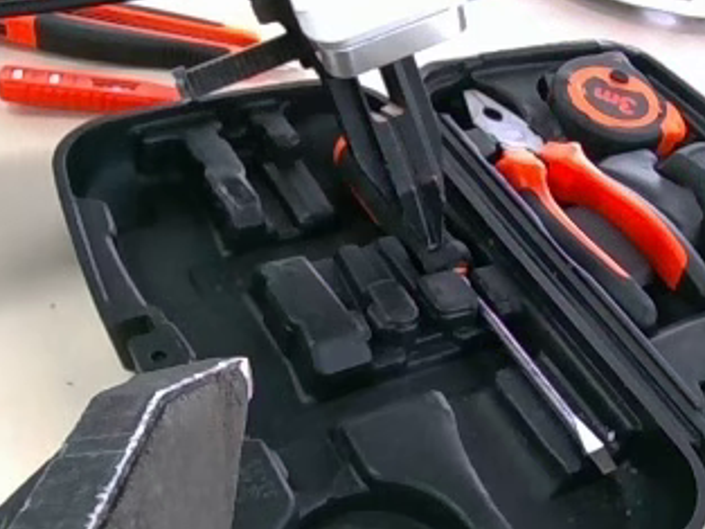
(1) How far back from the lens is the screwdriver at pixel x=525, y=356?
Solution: 0.291 m.
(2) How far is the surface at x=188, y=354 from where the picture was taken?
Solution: 0.274 m.
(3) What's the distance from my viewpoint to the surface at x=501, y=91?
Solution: 0.401 m.
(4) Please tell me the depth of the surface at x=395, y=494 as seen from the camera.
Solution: 0.248 m.
